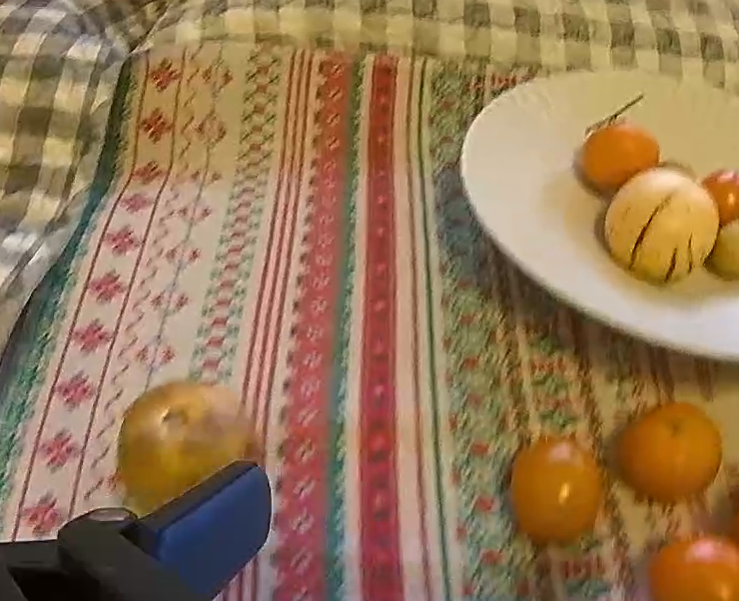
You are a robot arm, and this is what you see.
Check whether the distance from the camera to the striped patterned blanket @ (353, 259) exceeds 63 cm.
no
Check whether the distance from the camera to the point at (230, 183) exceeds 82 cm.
no
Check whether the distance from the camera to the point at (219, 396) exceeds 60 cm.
no
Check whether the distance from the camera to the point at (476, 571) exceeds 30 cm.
no
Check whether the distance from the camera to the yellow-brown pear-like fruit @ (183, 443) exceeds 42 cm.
no
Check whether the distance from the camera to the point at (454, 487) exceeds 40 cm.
no
